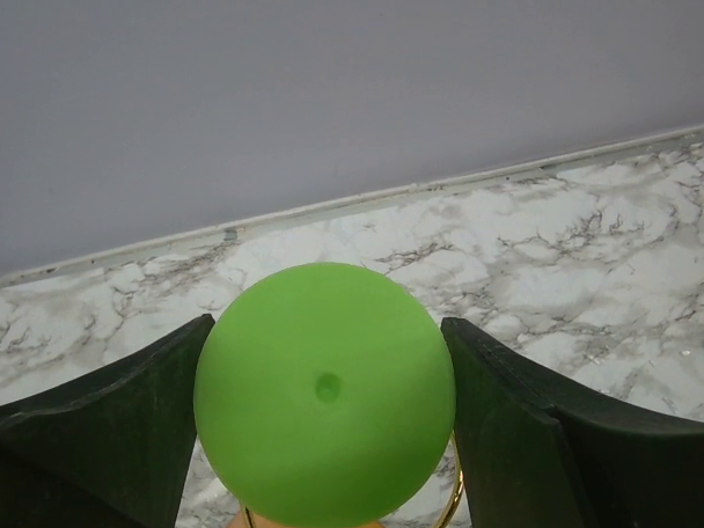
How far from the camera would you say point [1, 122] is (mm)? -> Point [1, 122] is at a depth of 377mm.
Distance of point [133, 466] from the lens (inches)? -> The camera sees point [133, 466] at a depth of 3.5in.
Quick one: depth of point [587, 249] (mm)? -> Point [587, 249] sits 586mm from the camera.
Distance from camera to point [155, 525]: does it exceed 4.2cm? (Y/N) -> Y
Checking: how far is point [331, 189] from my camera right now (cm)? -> The distance from the camera to point [331, 189] is 60.2cm.
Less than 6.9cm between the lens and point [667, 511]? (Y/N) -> Y
